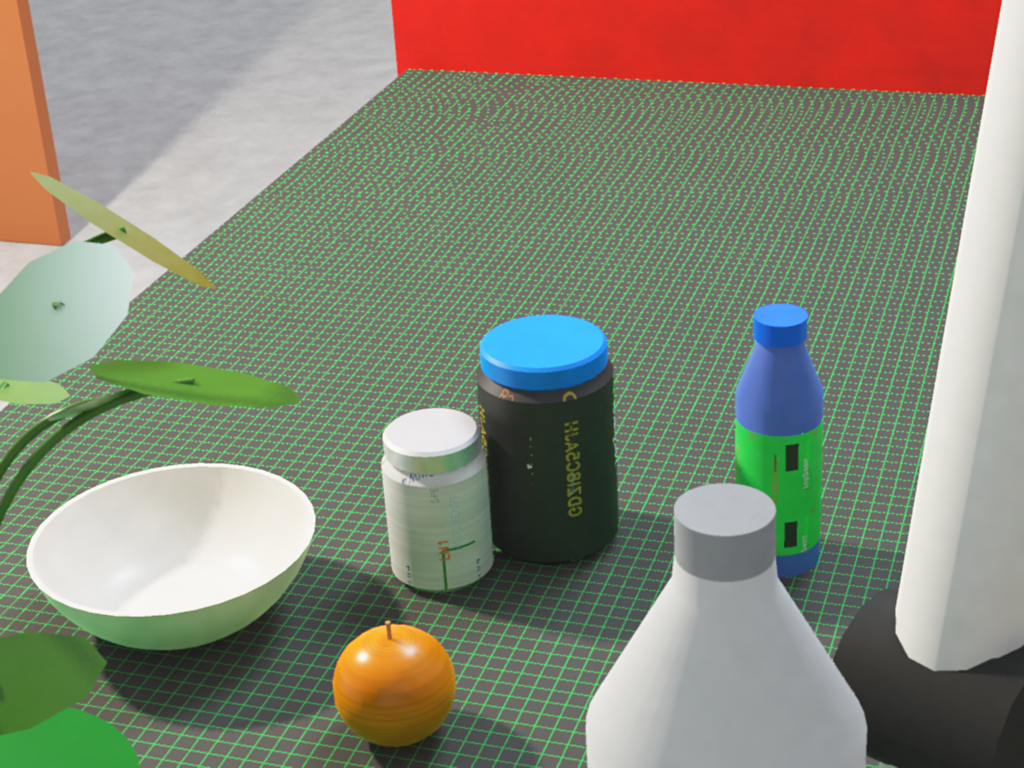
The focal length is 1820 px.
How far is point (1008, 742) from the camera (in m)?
0.73
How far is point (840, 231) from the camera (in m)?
1.52
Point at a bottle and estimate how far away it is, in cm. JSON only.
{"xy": [783, 433], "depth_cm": 101.8}
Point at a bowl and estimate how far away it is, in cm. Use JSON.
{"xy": [173, 553], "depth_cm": 110.3}
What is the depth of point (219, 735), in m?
0.96
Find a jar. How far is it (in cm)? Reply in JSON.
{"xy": [549, 438], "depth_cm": 104.1}
